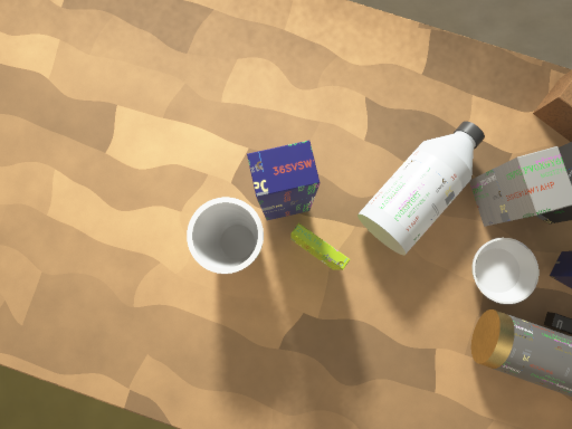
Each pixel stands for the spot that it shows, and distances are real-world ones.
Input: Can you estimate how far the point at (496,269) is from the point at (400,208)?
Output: ~6 inches.
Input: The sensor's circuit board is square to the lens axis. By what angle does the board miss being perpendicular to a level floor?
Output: ~83 degrees.
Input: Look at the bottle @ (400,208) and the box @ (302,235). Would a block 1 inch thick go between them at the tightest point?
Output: Yes.
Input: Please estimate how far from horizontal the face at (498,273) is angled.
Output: ~0 degrees.
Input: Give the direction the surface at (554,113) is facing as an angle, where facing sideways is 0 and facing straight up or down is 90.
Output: ~0 degrees.
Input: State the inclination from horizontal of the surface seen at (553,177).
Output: ~0 degrees.
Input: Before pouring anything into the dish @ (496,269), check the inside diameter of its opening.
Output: ~3 inches.
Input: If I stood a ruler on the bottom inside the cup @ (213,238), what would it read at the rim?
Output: ~4 inches.
